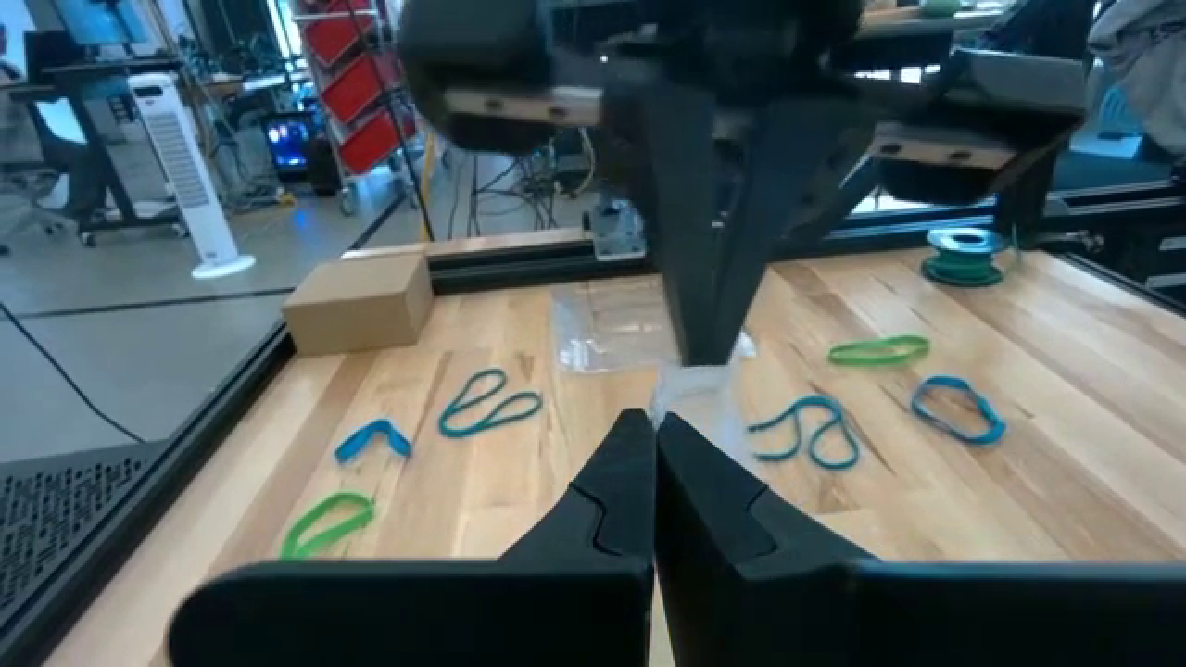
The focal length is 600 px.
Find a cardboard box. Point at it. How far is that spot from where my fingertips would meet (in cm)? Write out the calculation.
Where the fingertips would meet: at (653, 444), depth ≈ 11.0 cm
Cardboard box: at (360, 304), depth ≈ 50.9 cm
Ahead = object depth − fingertip depth = 50.9 − 11.0 = 39.9 cm
Right of the fingertips ≈ -21.2 cm
Down from the fingertips ≈ -4.8 cm
Straight-line distance = √(ahead² + right² + down²) = √(39.9² + (-21.2)² + (-4.8)²) = 45.4 cm
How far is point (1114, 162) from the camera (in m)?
1.72
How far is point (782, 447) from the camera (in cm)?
36.5
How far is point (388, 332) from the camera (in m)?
0.52
